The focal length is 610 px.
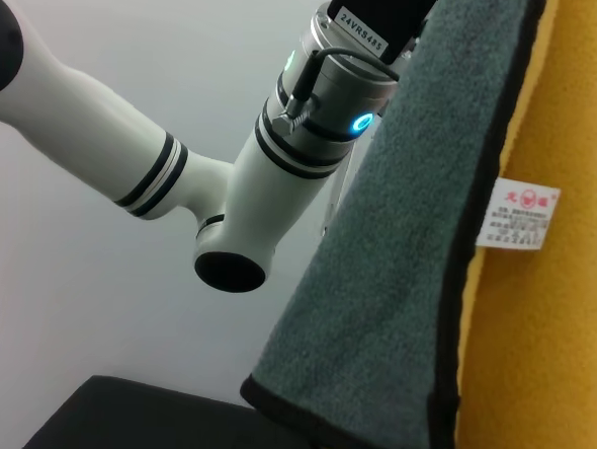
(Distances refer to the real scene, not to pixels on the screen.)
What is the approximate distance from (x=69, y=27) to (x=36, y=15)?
0.098ft

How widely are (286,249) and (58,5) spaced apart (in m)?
0.304

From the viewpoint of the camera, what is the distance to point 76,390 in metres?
0.588

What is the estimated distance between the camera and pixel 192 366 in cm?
62.6

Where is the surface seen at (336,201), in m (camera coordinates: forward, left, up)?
(0.600, -0.037, 0.023)

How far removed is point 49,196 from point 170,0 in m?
0.216

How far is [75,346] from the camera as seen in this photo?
2.034 ft

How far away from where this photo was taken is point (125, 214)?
59.8 centimetres

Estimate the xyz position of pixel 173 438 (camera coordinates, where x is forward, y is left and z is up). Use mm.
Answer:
(542, 109, -186)

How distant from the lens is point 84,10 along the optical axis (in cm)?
56.2

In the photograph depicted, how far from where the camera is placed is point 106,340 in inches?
24.39

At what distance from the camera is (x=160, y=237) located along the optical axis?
0.602 meters

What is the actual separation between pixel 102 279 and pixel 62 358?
0.091 meters

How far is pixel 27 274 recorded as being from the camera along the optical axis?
1.990 ft

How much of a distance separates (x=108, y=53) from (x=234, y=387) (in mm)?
346

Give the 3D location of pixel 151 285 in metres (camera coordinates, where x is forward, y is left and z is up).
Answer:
(0.610, 0.145, -0.060)

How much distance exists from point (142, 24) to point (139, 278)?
9.39 inches

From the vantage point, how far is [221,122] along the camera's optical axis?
0.581 metres
